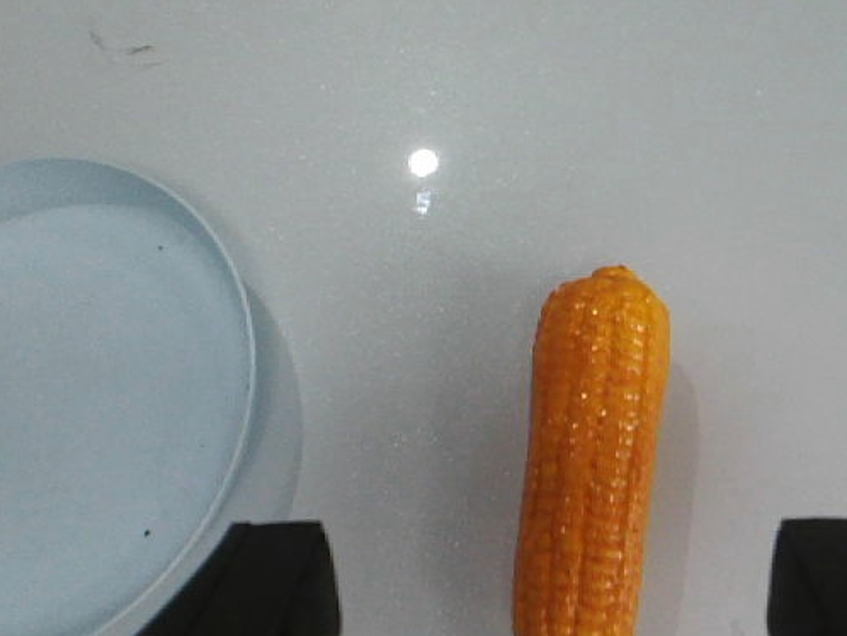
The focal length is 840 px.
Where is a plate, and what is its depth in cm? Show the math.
Position in the image: (123, 332)
Endpoints: (124, 170), (124, 611)
Size in the image = 611 - 170 = 441 px
Physical size ~ 16.3 cm
Depth = focal length * physical size / size in the image = 840 * 16.3 / 441 = 31.0 cm
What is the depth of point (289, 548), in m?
0.102
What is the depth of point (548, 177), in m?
0.320
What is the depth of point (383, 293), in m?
0.314
